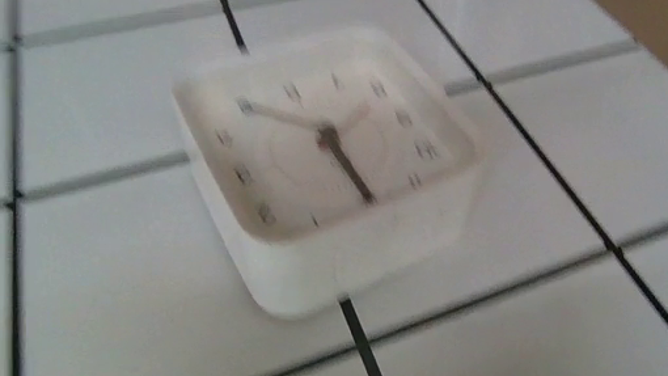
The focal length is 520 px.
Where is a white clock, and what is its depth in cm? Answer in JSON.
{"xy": [328, 160], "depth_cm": 18.3}
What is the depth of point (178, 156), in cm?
21.2
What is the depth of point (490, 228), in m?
0.198
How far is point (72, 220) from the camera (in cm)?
19.0
